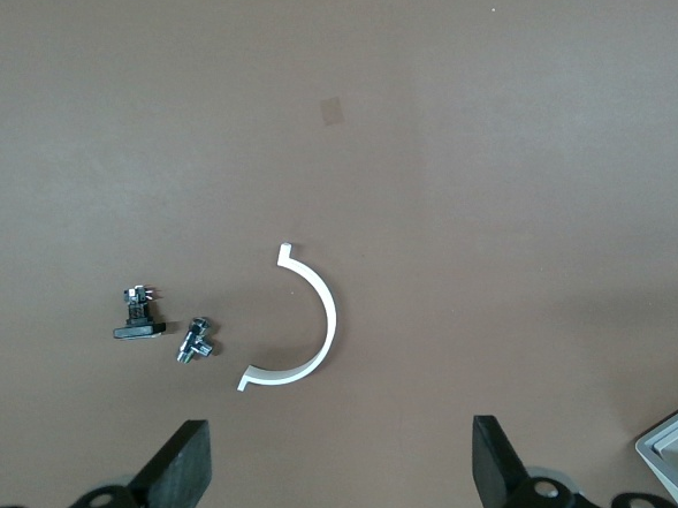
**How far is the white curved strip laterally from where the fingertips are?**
To line the gripper up with the white curved strip, it needs to move 5.4 inches to the left.

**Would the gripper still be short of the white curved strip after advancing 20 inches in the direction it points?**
no

